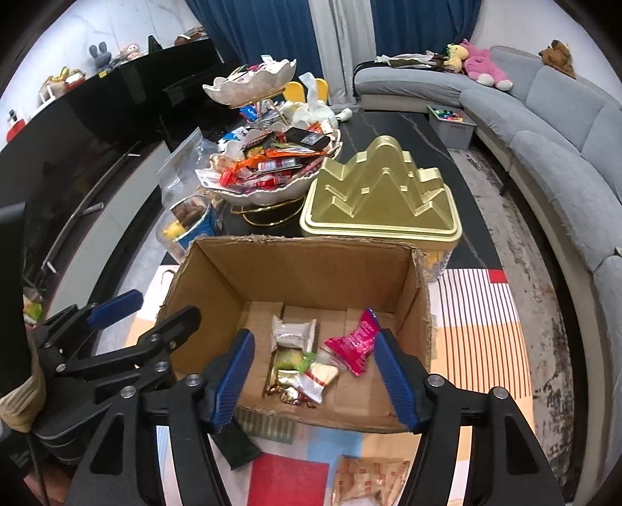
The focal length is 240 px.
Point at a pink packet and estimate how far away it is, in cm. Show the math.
Position in the image: (353, 348)
Edge pixels: (341, 360), (378, 322)
Apparent span = √((378 - 341)² + (360 - 322)²) = 53 px
Real span ≈ 6.3 cm
Distance = focal length × real span / apparent span = 240 × 6.3 / 53 = 28.5 cm
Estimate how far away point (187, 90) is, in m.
1.155
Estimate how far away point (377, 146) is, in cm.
23.1
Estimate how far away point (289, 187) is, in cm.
35.4
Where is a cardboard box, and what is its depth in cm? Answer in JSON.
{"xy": [240, 281], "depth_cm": 30.6}
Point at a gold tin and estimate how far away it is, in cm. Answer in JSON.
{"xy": [379, 195], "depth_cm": 25.4}
